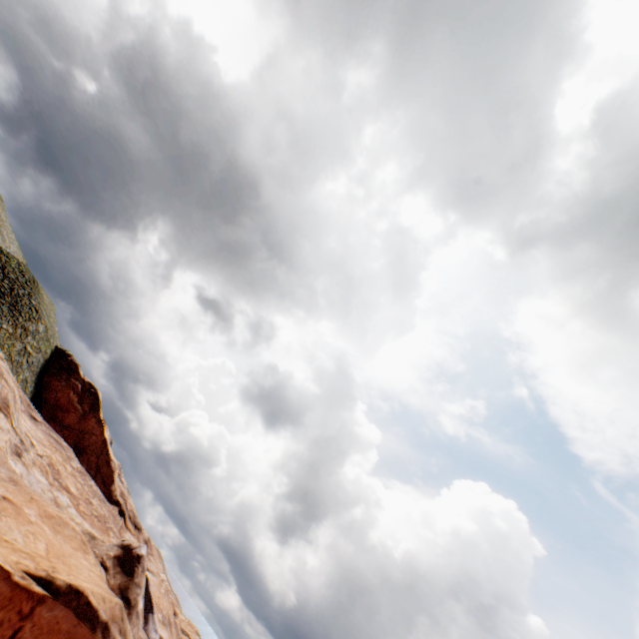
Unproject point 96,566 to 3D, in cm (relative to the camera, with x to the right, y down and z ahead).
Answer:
(-898, 994, 1285)

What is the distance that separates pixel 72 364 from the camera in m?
50.2

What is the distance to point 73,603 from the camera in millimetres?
9008

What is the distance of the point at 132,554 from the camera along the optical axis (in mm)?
23984

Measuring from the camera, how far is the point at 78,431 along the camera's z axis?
45344 mm

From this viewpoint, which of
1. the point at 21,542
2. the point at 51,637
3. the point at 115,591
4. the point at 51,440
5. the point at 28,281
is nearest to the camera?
the point at 51,637

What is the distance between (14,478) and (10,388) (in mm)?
8032

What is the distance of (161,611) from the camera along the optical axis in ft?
96.6

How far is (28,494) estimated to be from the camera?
12.9 m

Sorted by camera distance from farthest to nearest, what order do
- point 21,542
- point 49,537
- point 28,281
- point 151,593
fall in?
point 28,281, point 151,593, point 49,537, point 21,542

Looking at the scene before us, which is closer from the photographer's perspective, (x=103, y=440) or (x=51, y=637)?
(x=51, y=637)

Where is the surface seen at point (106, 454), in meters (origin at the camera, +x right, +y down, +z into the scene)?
(-32.03, 20.33, 48.00)

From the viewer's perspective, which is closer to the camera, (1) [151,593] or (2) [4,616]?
(2) [4,616]

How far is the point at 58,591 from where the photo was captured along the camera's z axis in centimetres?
889

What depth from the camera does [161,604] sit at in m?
30.1

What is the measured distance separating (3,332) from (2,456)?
34.1 m

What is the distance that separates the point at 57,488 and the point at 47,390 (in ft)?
88.7

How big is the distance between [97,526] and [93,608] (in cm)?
2454

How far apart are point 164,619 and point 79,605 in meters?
28.9

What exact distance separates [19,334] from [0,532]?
1714 inches

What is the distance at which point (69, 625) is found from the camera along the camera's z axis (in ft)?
29.0

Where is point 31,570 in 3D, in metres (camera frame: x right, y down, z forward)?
(-7.83, 6.83, 8.69)

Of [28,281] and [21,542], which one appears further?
[28,281]
